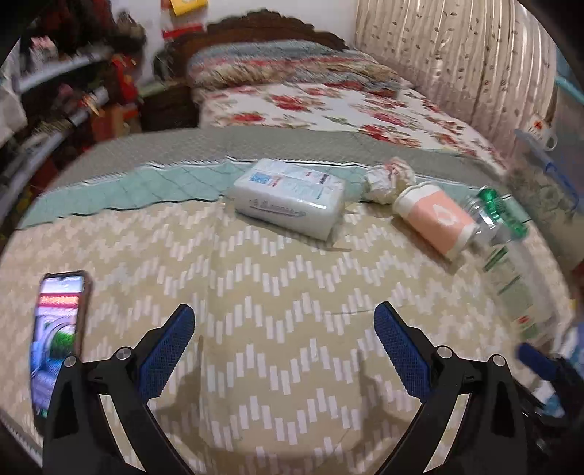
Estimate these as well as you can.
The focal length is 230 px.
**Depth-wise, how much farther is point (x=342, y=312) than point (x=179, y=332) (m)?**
Approx. 0.078 meters

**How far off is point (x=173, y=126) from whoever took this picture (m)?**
Approx. 1.424 meters

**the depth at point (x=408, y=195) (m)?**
Approx. 0.213 meters

